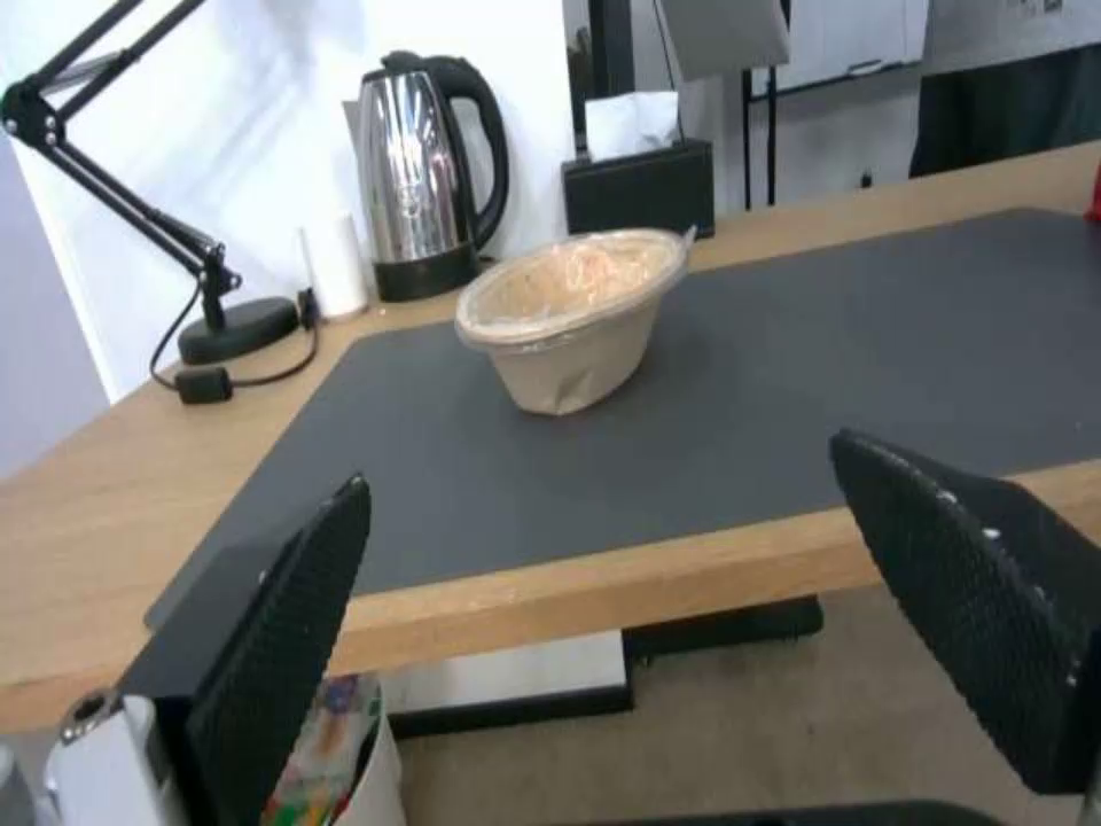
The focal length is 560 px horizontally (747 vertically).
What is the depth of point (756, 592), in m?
0.233
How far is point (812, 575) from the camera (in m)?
0.230
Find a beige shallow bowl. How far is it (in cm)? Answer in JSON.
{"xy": [522, 302], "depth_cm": 42.4}
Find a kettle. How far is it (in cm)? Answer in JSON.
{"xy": [430, 233], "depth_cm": 72.5}
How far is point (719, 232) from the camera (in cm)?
77.0
